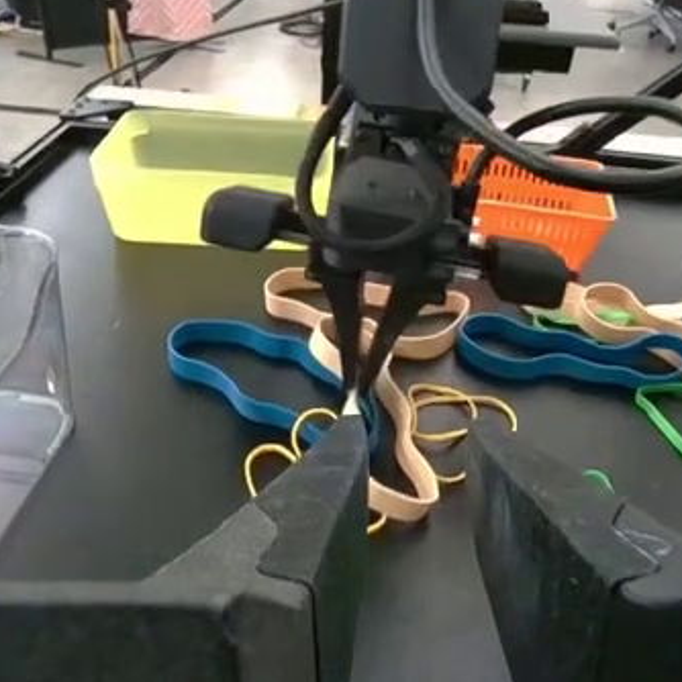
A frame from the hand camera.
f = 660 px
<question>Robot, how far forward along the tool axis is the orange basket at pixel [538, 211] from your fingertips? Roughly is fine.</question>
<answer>In the gripper's forward direction, the gap from the tips to the orange basket at pixel [538, 211] measures 16 in.</answer>
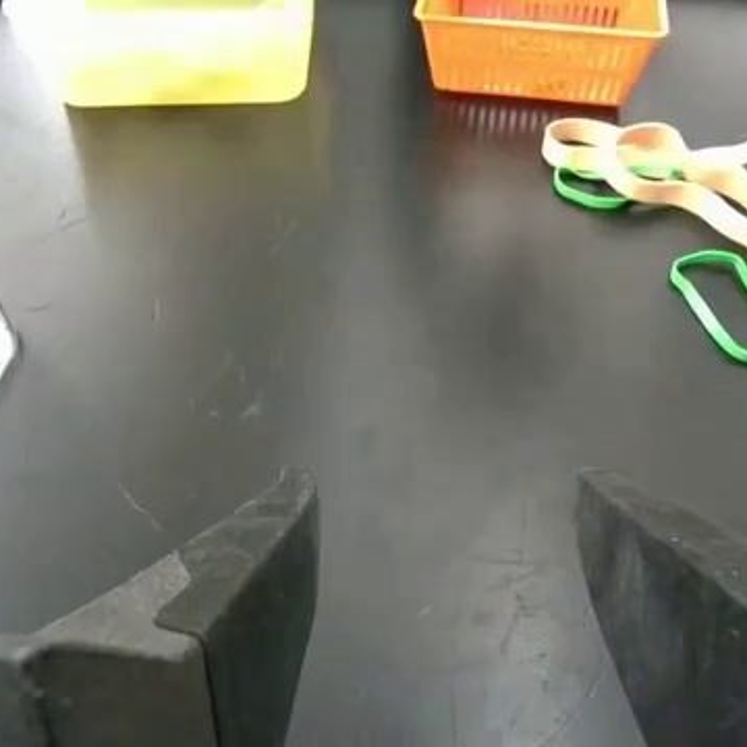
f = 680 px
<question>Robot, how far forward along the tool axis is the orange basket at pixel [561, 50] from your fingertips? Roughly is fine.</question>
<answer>In the gripper's forward direction, the gap from the tips to the orange basket at pixel [561, 50] measures 14 in.</answer>
